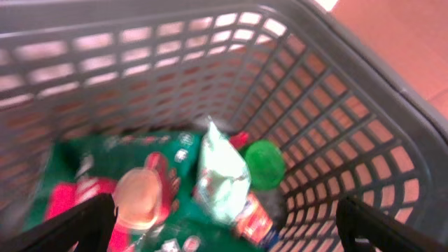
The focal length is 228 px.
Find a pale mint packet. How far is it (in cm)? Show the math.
Location: (220, 174)
Opposite edges: (197, 170), (250, 178)
Span in pixels = sqrt((250 - 197)**2 + (178 - 170)**2) = 54 px
True span ~ 6.3 cm
Distance = focal length * true span / span in pixels = 228 * 6.3 / 54 = 26.6 cm
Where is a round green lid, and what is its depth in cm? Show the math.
Location: (264, 164)
Opposite edges: (257, 140), (272, 189)
Span in pixels = sqrt((272 - 257)**2 + (189 - 140)**2) = 51 px
True span ~ 6.6 cm
Distance = focal length * true span / span in pixels = 228 * 6.6 / 51 = 29.5 cm
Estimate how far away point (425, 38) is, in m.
0.613
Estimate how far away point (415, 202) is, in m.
0.202
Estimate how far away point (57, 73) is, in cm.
19.2
